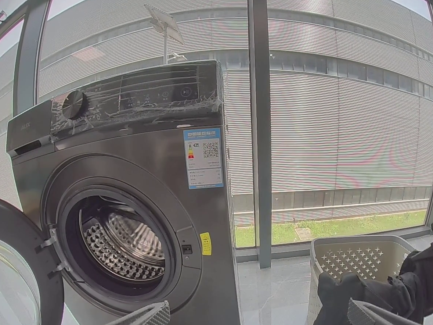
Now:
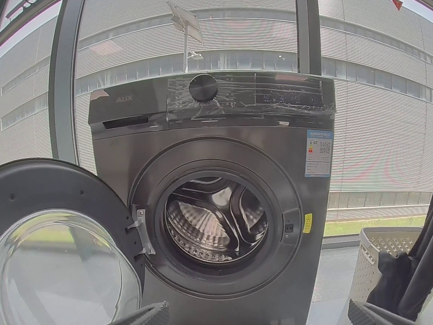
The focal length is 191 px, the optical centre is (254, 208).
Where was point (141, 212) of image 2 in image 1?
[53, 231]
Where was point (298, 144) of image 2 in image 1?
[175, 149]
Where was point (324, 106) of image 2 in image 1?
[200, 97]
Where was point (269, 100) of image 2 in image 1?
[133, 104]
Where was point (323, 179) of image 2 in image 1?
[215, 189]
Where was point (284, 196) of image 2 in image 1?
[173, 213]
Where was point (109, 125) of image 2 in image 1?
[19, 152]
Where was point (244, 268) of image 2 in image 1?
[153, 289]
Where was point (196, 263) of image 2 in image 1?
[114, 280]
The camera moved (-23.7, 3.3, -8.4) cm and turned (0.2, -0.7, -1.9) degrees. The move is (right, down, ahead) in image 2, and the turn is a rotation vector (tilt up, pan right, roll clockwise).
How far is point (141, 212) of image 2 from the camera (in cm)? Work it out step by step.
Same point in image 1: (53, 231)
Lens distortion: too large to triangulate
Estimated depth ~ 44.2 cm
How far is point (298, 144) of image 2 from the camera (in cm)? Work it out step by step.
Same point in image 1: (175, 149)
Lens distortion: too large to triangulate
Estimated depth ~ 41.2 cm
